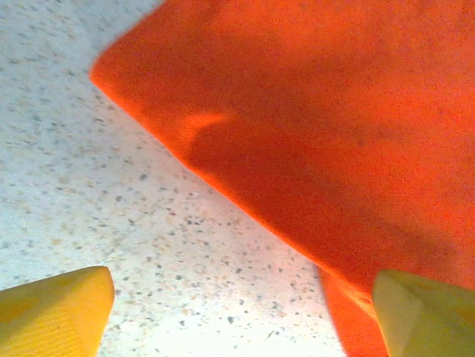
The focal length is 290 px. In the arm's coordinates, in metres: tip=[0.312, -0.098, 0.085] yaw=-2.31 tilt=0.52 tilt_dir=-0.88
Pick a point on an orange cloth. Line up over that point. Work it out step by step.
Orange cloth: at (325, 113)
Going straight down, the gripper lands at: (232, 243)
Error right in the image ~ 0.055 m
Error up in the image ~ 0.076 m
Image right, in the arm's axes = (cos(yaw), sin(yaw)) = (cos(-2.31), sin(-2.31)) = (-0.674, -0.739)
Image up, in the arm's axes = (-sin(yaw), cos(yaw)) = (0.739, -0.674)
Move = error right * image right + error up * image up = 0.055 * (-0.674, -0.739) + 0.076 * (0.739, -0.674) = (0.019, -0.092) m
Target = tip + move = (0.312, -0.098) + (0.019, -0.092) = (0.331, -0.190) m
Distance to move = sqrt(0.019**2 + (-0.092)**2) = 0.094 m
Lined up already (within 0.02 m)? 0.094 >= 0.02, so no
